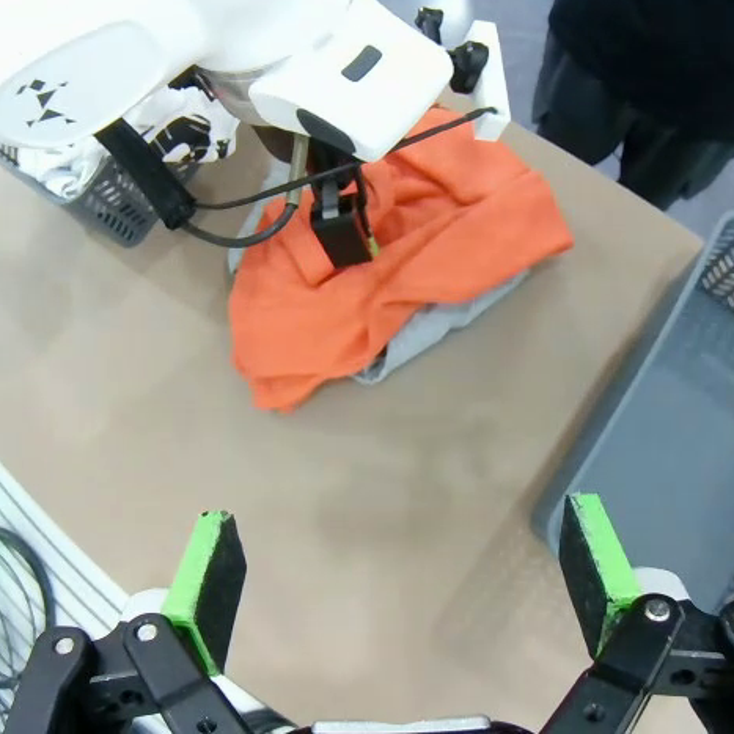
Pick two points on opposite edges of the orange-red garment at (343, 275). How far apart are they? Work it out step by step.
True size ≈ 28.2 cm
Opposite edges: (235, 339), (527, 167)
Apparent size = √((527 - 235)² + (339 - 167)²) = 339 px
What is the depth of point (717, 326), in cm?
50.1
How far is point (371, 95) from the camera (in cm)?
23.1
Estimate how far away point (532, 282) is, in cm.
51.2
